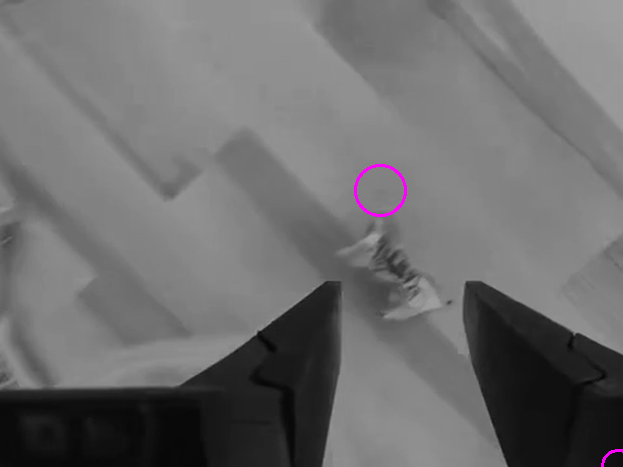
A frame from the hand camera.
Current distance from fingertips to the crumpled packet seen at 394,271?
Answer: 44 mm
